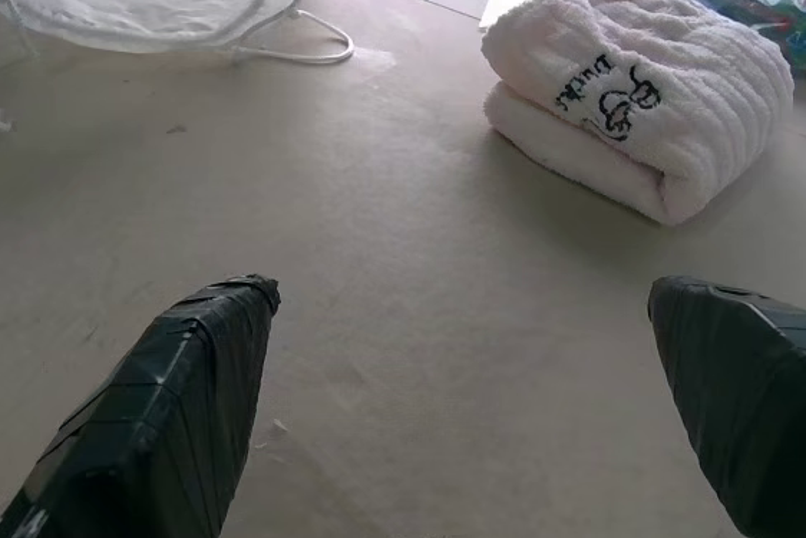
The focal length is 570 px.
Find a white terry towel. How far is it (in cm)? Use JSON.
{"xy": [670, 92], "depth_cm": 22.3}
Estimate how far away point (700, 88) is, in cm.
22.5
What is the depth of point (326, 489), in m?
0.143
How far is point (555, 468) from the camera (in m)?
0.153
